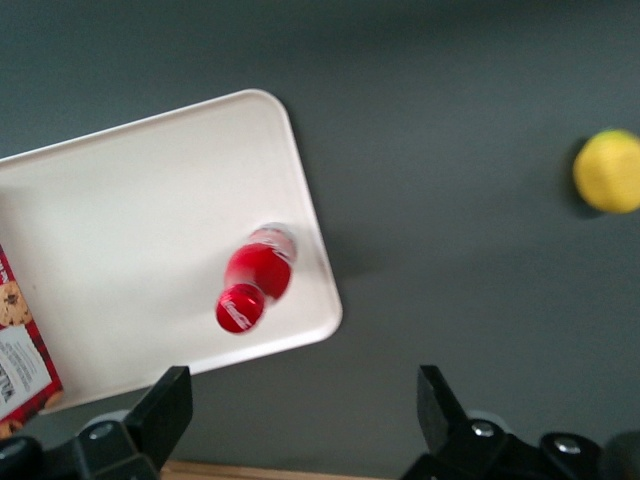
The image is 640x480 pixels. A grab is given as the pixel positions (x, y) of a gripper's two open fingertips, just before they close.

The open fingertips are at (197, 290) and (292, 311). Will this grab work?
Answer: Yes

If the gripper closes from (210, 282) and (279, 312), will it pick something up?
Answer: Yes

